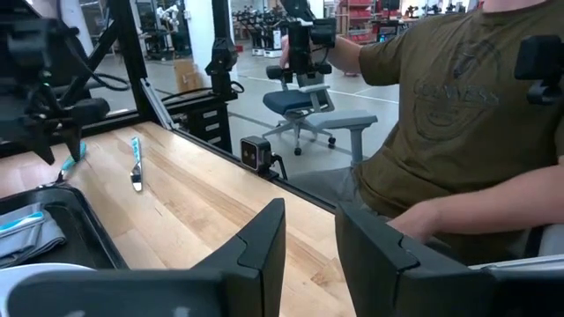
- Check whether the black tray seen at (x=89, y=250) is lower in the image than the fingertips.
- Yes.
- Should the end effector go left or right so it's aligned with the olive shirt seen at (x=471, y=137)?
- My answer: right.
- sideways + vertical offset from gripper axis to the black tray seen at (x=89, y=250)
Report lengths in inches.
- Move the gripper 8.9 in left and 5.6 in down.
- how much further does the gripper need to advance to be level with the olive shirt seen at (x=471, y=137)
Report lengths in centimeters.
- Still 33.0 cm.
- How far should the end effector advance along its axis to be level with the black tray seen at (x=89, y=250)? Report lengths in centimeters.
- The black tray seen at (x=89, y=250): 16.1 cm.
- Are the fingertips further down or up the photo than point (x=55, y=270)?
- In the photo, the fingertips appear further up.
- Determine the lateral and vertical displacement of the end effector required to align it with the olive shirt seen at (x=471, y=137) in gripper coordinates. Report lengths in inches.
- You'd move 11.0 in right and 2.4 in down.
